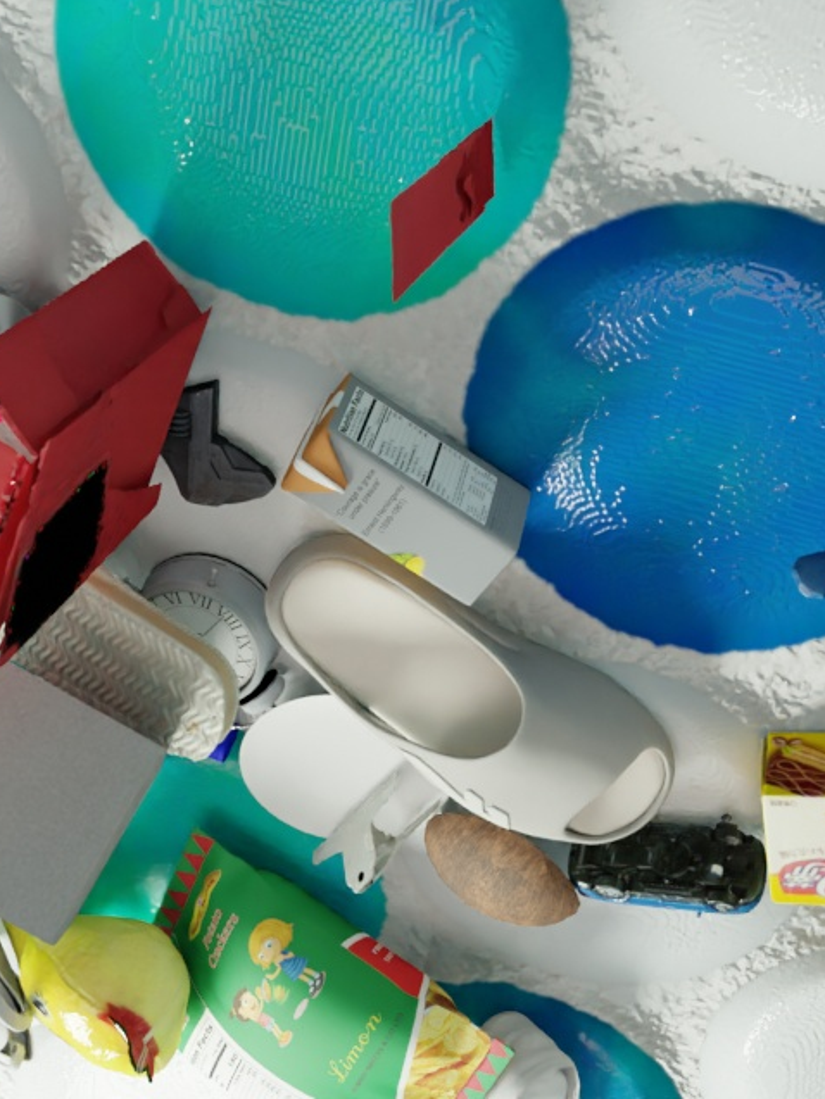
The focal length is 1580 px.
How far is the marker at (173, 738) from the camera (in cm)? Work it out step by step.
Edges: (44, 678), (230, 705)
True span across the line of sight ≈ 12.1 cm
Span in pixels = √((230 - 44)² + (705 - 678)²) = 188 px
Depth = focal length × true span / span in pixels = 1580 × 12.1 / 188 = 101.7 cm
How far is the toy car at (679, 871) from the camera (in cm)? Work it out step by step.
Edges: (567, 865), (766, 865)
True span across the line of sight ≈ 12.1 cm
Span in pixels = 766 - 567 = 199 px
Depth = focal length × true span / span in pixels = 1580 × 12.1 / 199 = 96.1 cm
